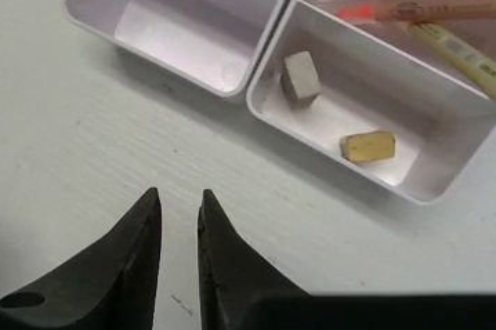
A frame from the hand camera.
Lateral offset direction of the grey eraser relative to the TCP: left or right?

right

How far off is the grey eraser from whoever took this picture (inches)? Leave out the unit.

9.8

